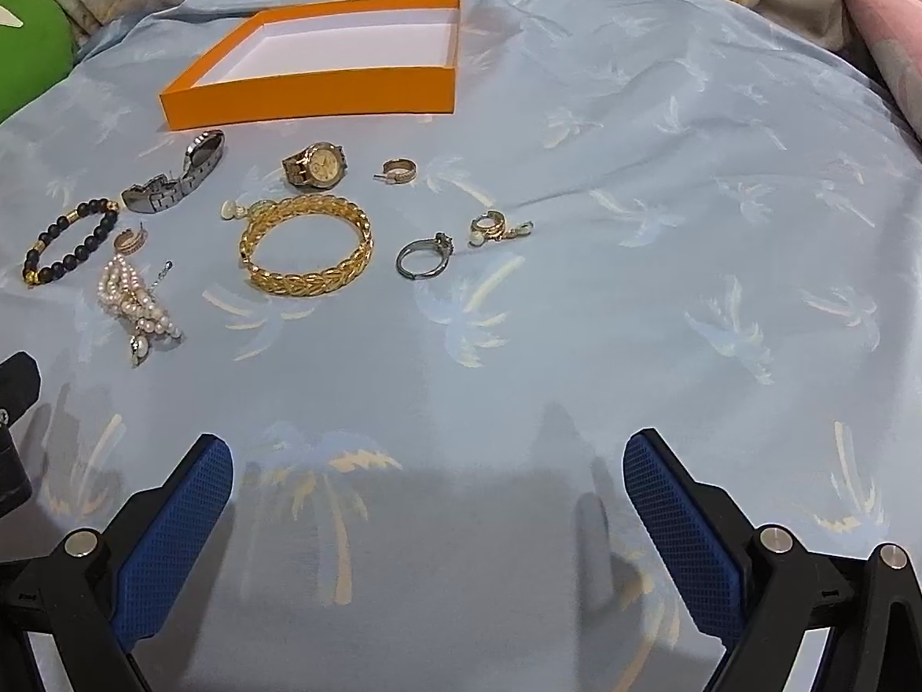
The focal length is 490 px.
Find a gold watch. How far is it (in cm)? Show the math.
Position in the image: (318, 167)
Edge pixels: (286, 176), (345, 159)
Apparent size = √((345 - 286)² + (176 - 159)²) = 61 px
Actual size ≈ 3.1 cm
Distance from the camera = focal length · actual size / apparent size = 490 · 3.1 / 61 = 24.9 cm
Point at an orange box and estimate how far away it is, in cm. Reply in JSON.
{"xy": [384, 54], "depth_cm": 36.8}
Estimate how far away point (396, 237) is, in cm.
20.9
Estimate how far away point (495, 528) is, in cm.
12.4
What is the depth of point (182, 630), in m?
0.101
